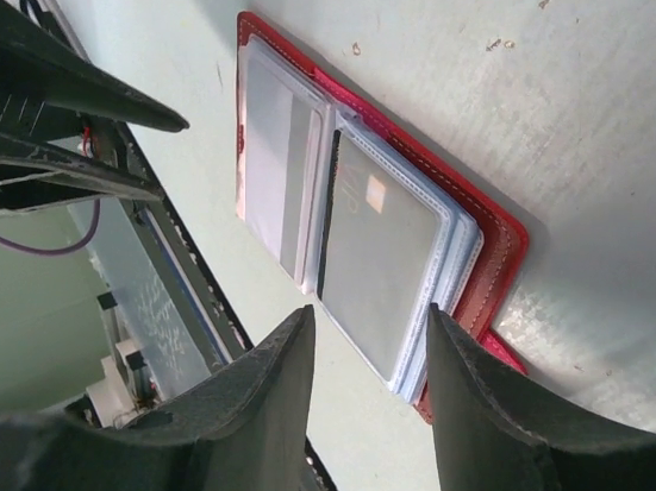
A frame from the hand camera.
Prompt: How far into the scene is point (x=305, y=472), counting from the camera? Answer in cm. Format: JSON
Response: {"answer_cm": 36.2}

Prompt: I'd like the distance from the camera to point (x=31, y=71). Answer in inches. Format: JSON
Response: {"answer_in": 8.0}

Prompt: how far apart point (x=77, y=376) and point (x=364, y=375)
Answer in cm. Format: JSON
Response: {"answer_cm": 205.8}

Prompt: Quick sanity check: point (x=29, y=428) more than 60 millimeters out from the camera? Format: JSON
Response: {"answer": false}

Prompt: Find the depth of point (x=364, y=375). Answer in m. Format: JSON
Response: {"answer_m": 0.241}

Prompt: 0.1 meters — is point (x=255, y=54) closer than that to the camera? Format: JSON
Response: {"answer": false}

